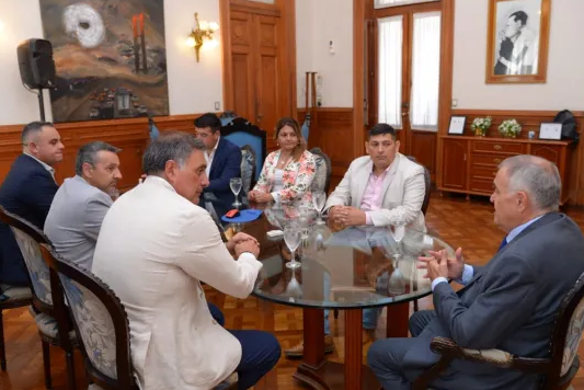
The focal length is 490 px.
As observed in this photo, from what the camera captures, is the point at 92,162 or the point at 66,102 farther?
the point at 66,102

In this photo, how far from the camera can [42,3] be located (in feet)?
16.1

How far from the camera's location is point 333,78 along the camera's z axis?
785 centimetres

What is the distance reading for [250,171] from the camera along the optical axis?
3.83m

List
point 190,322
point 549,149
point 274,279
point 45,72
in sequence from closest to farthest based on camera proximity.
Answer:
point 190,322, point 274,279, point 45,72, point 549,149

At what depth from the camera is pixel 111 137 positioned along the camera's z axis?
563 cm

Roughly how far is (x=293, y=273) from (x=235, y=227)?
73 cm

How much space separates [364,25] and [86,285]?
6.86 m

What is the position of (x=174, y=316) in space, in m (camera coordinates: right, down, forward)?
(-0.34, 0.35, 1.44)

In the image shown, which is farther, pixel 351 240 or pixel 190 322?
pixel 351 240

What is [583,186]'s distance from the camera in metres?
5.67

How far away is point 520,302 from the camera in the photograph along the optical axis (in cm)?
129

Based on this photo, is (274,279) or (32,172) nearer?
(274,279)

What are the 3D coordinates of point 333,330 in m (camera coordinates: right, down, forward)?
(0.25, 0.80, 2.88)

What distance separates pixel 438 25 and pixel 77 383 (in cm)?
630

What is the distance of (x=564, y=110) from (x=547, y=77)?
0.45 m

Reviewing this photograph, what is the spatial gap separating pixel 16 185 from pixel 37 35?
322 cm

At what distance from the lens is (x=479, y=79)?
6.24m

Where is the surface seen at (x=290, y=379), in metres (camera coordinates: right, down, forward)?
(0.00, 0.91, 2.41)

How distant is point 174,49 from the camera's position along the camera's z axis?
20.2 ft

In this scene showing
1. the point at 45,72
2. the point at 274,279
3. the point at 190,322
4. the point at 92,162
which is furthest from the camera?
the point at 45,72

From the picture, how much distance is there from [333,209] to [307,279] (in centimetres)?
77

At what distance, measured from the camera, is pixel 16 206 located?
2411mm
